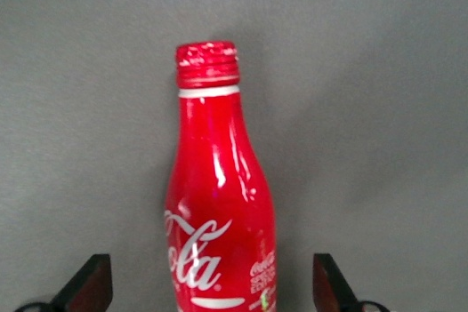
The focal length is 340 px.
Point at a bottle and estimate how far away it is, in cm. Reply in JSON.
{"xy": [219, 206], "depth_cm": 14.0}
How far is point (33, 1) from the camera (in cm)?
16.1
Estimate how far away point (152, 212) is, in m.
0.18
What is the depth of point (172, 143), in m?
0.18
